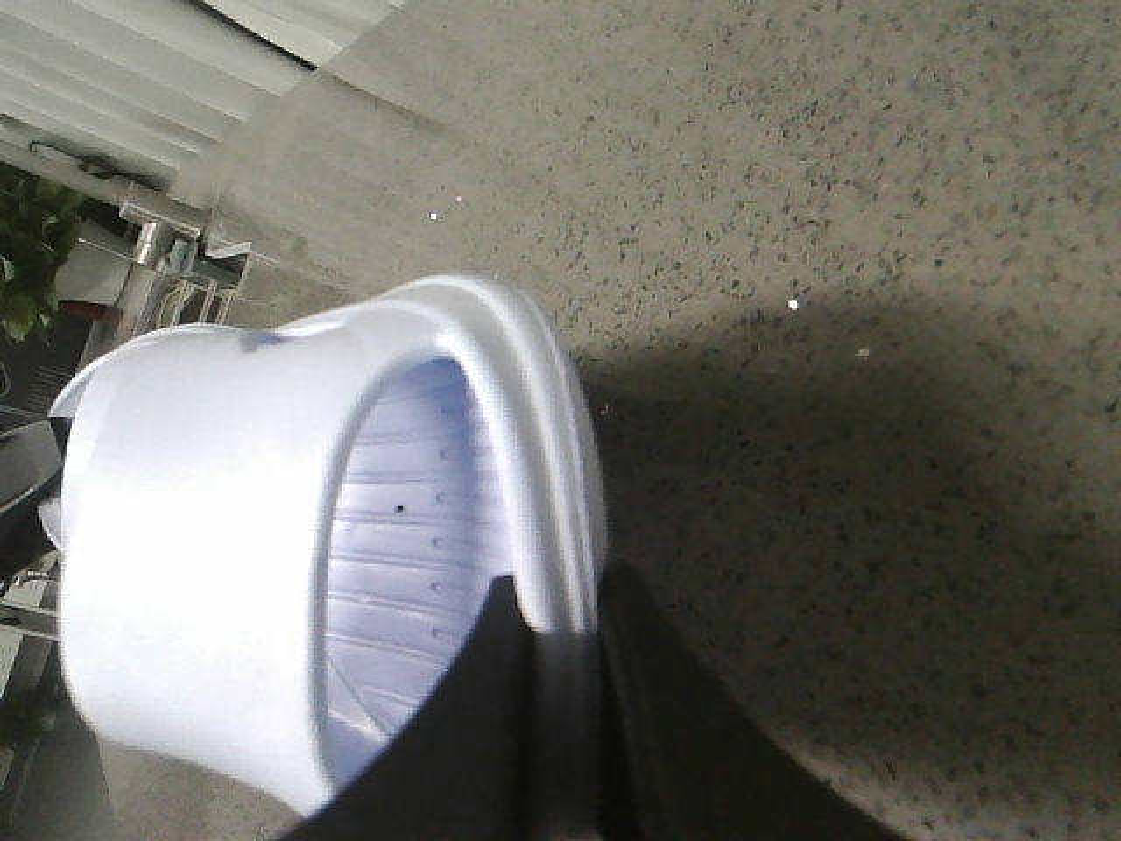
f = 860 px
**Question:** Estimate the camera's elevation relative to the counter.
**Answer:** 6.7 in.

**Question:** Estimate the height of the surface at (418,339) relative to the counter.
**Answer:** 4.8 in.

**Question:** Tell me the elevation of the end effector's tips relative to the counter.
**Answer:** 3.7 in.

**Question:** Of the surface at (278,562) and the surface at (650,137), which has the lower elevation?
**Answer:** The surface at (650,137).

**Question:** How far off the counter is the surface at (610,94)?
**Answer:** 0.0 in.

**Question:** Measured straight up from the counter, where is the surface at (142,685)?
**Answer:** 5.2 in.

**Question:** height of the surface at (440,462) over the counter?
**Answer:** 3.8 in.

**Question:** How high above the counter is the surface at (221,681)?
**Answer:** 5.0 in.

